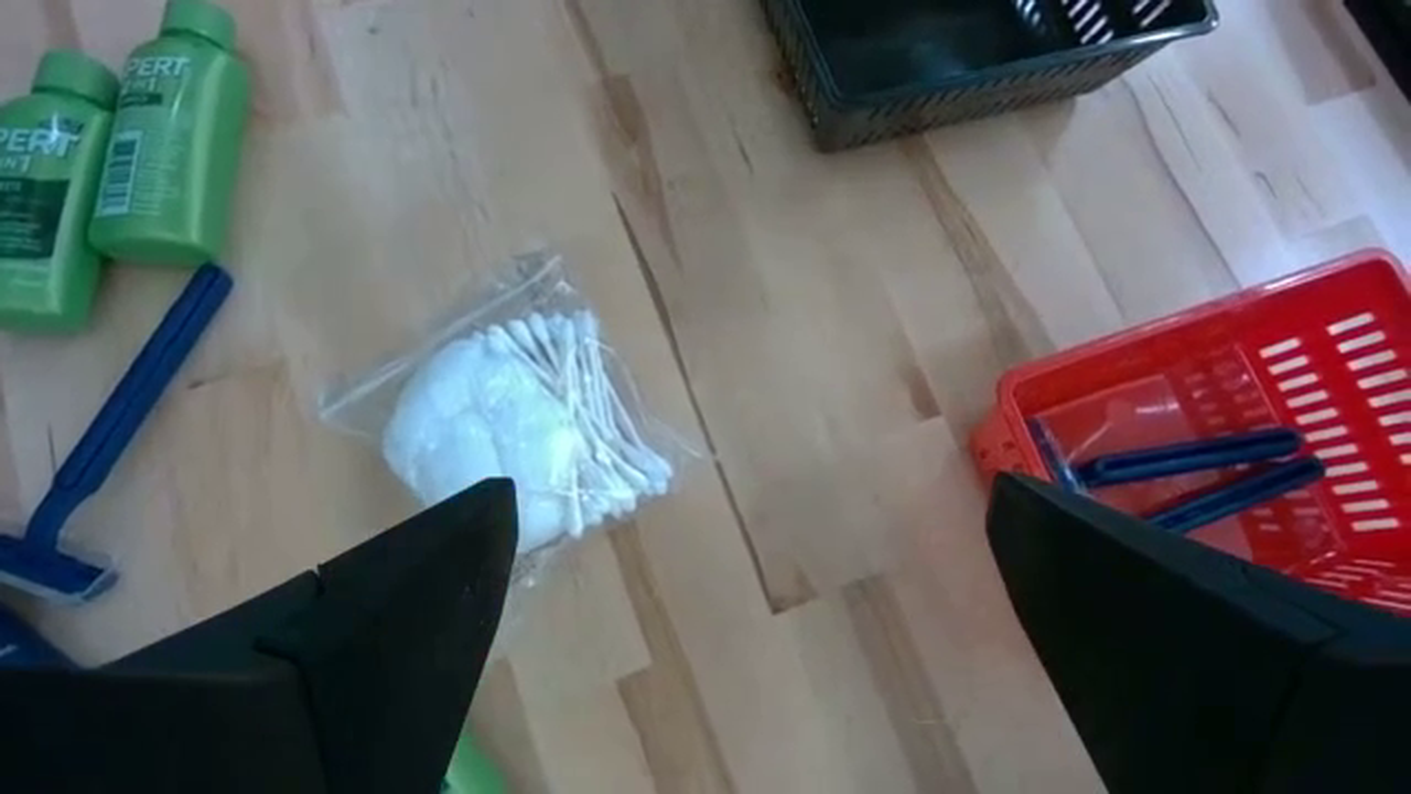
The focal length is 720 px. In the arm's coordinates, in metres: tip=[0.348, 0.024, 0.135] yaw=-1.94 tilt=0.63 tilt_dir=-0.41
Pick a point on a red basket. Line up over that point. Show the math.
Red basket: at (1235, 462)
Spot straight below the gripper: (721, 561)
Offset right in the picture ≈ 0.192 m
Offset up in the picture ≈ 0.037 m
Picture right, in the arm's axes = (cos(yaw), sin(yaw)) = (cos(-1.94), sin(-1.94)) = (-0.361, -0.933)
Picture up, in the arm's axes = (-sin(yaw), cos(yaw)) = (0.933, -0.361)
Move = offset right × picture right + offset up × picture up = 0.192 × (-0.361, -0.933) + 0.037 × (0.933, -0.361) = (-0.035, -0.192) m
Target = tip + move = (0.348, 0.024) + (-0.035, -0.192) = (0.313, -0.168) m
Distance to move = √((-0.035)² + (-0.192)²) = 0.195 m
Lined up before moving (within 0.02 m)? 0.195 ≥ 0.02, so no
